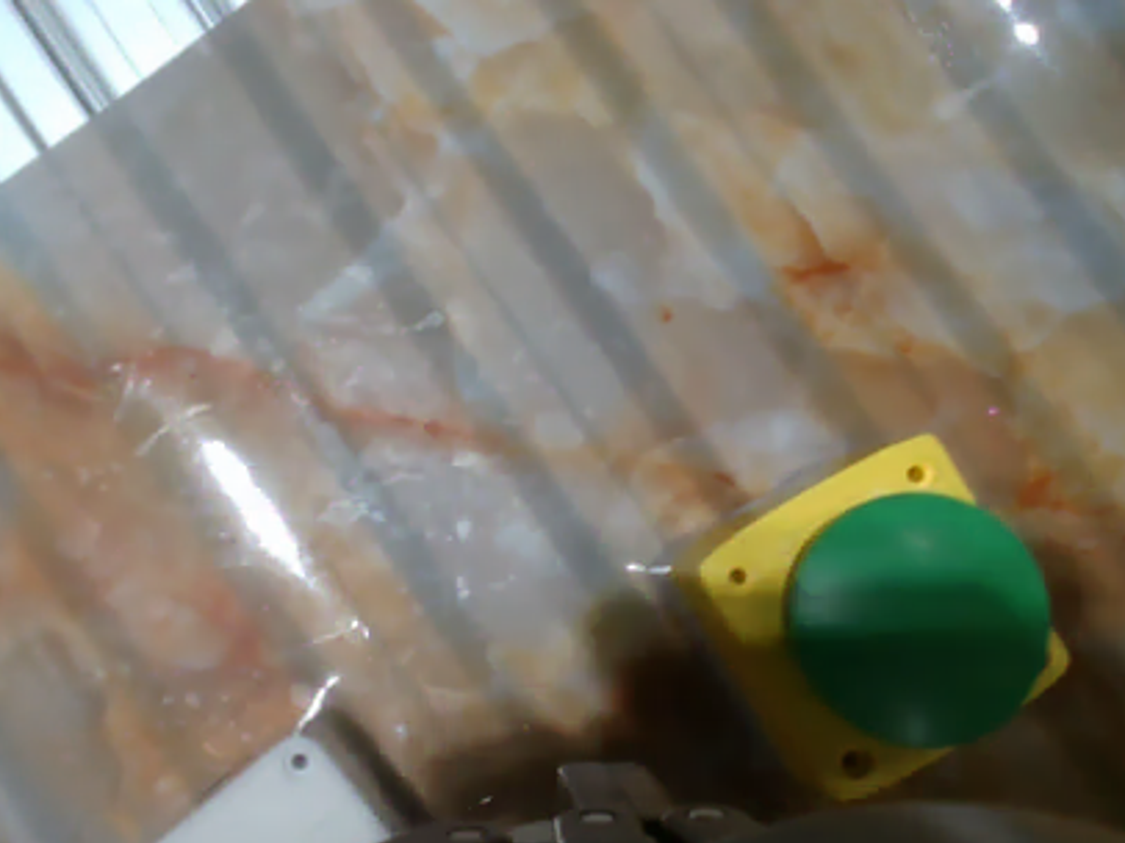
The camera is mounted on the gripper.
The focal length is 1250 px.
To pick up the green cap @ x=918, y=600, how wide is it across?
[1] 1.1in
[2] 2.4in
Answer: [2]
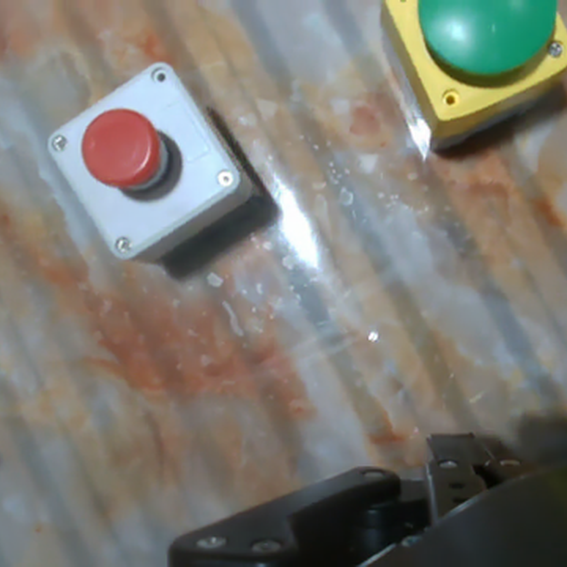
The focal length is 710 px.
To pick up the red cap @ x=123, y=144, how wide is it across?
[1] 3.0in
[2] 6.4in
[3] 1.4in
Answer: [3]
